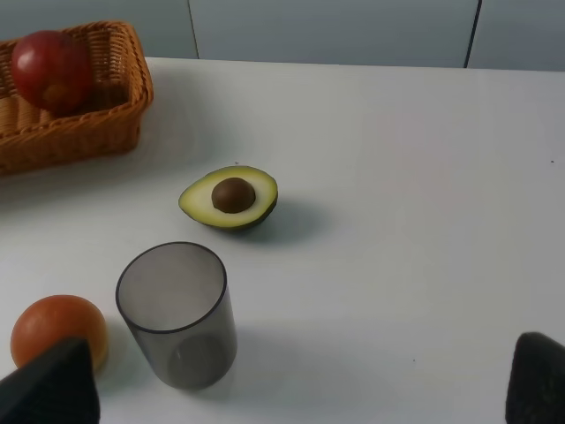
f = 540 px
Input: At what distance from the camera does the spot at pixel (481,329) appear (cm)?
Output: I'd estimate 42.1cm.
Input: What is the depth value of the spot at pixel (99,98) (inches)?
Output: Approximately 24.8in.
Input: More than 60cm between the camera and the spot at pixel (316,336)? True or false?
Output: False.
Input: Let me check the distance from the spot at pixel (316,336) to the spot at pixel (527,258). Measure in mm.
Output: 201mm or so.
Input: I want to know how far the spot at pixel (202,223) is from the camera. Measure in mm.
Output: 473mm from the camera.
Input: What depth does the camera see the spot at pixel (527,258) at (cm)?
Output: I'd say 47.0cm.
